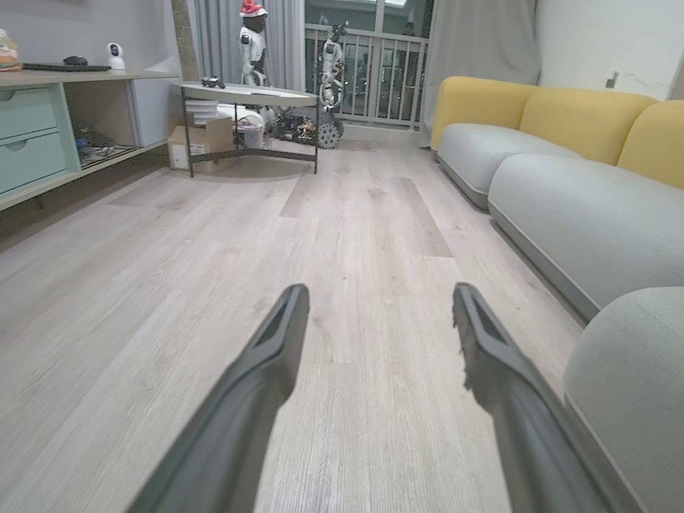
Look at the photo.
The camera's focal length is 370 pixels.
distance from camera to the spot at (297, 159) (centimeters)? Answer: 251.4 cm
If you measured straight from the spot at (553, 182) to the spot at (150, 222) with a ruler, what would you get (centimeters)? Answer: 159.1 cm
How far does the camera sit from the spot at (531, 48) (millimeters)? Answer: 3160 mm
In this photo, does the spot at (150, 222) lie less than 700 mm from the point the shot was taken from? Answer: no
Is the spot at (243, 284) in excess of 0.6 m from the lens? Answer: yes
